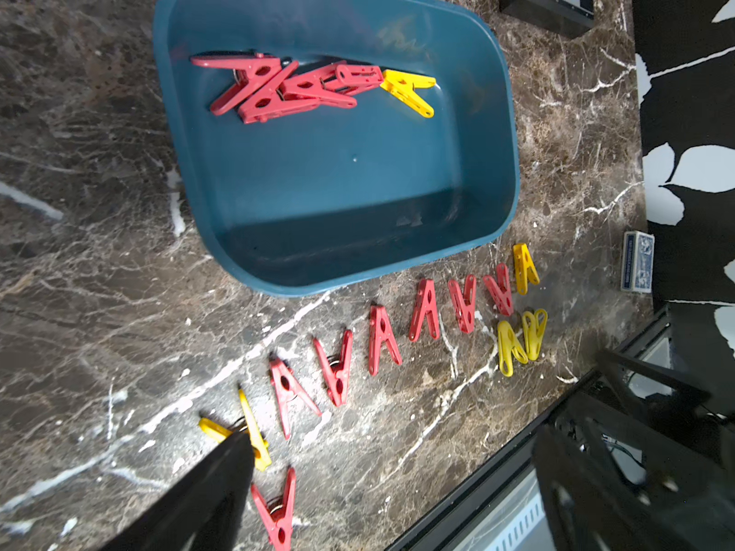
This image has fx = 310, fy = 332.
Question: Tell me whether the red clothespin at pixel (334, 372) sits left of the fingers. Format: JSON
Answer: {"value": true}

Question: What distance lies between the yellow clothespin at pixel (398, 83) and the tips of the gripper (centimeters)? Format: JSON
Answer: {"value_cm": 25.8}

Question: how far is the red peg at pixel (380, 324) off the gripper centerline, left or right (centimeters)? Format: JSON Use signs: + is right.
Answer: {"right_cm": -0.8}

Question: I need the approach-axis distance from the fingertips to the red clothespin at pixel (334, 372). I need it in centimeters. Format: JSON
Answer: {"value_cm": 12.2}

Question: Would the red peg at pixel (380, 324) remain out ahead of the end effector after it moves 10 cm forward? Format: JSON
Answer: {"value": true}

